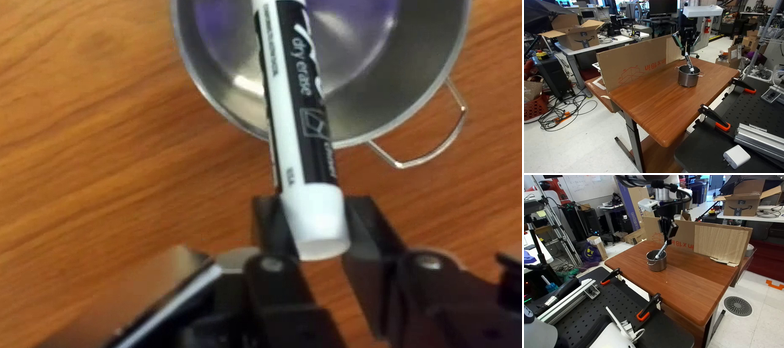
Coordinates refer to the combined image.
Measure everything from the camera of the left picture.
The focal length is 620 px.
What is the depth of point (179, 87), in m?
0.276
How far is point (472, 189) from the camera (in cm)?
28.8
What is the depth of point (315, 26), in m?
0.261
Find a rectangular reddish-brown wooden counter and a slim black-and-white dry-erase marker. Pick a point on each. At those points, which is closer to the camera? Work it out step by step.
Rectangular reddish-brown wooden counter: at (12, 117), depth ≈ 27.9 cm
Slim black-and-white dry-erase marker: at (295, 91), depth ≈ 17.2 cm
Depths: 17.2 < 27.9
Closer: slim black-and-white dry-erase marker
